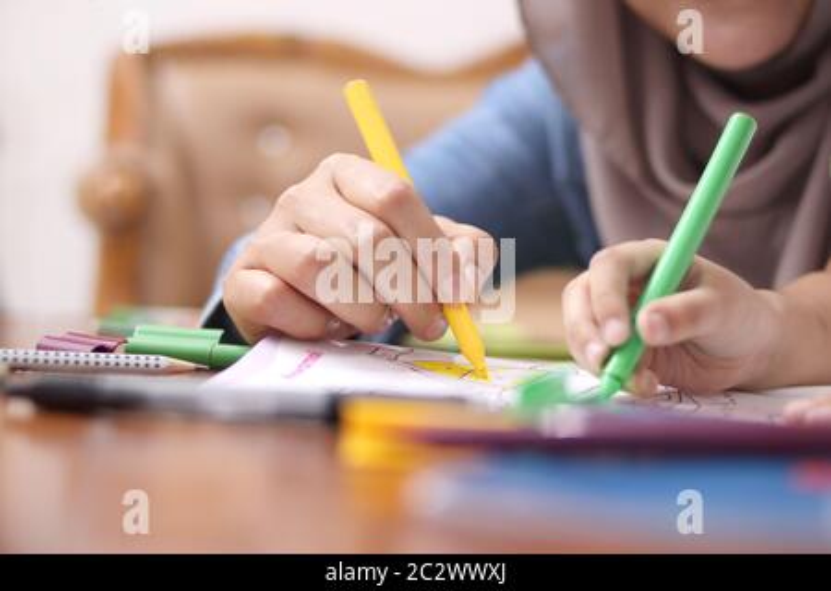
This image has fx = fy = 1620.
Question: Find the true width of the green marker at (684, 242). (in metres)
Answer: 0.011m

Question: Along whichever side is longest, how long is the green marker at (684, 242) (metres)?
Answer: 0.122m

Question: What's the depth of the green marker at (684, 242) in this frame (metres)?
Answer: 0.623m

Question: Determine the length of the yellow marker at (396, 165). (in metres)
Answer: 0.145m

